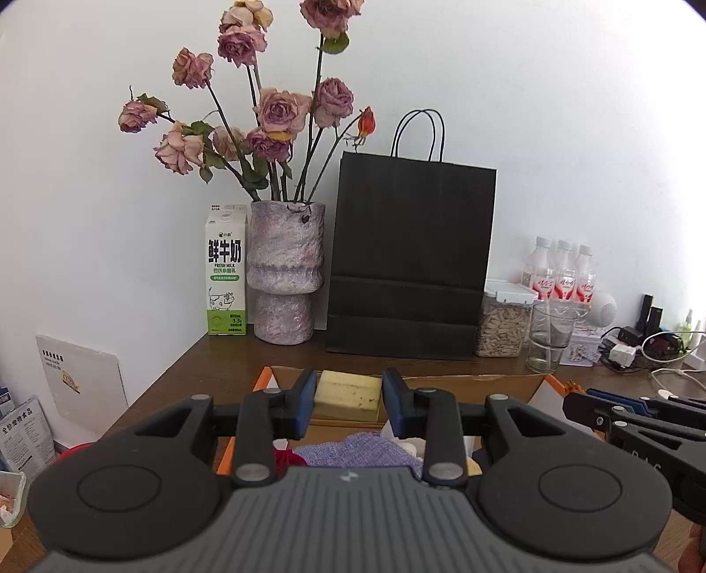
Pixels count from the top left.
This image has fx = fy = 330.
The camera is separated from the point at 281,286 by 0.518 meters.
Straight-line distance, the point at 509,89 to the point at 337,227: 0.475 meters.
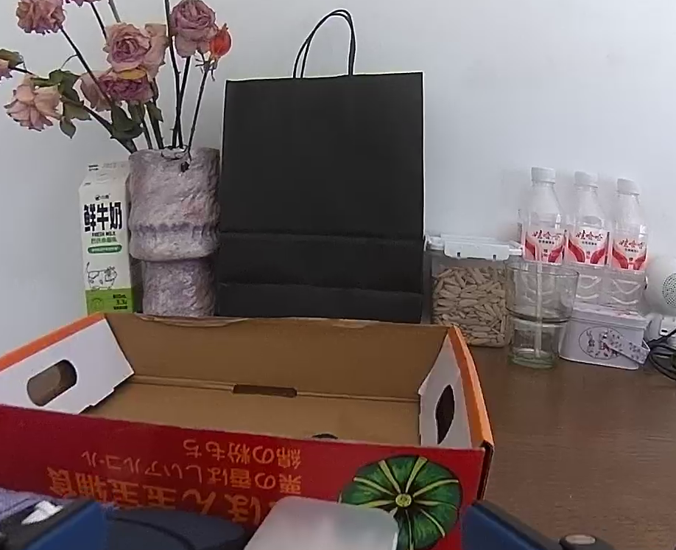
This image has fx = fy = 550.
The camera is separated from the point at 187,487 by 0.257 meters.
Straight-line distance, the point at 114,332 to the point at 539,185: 0.546 meters.
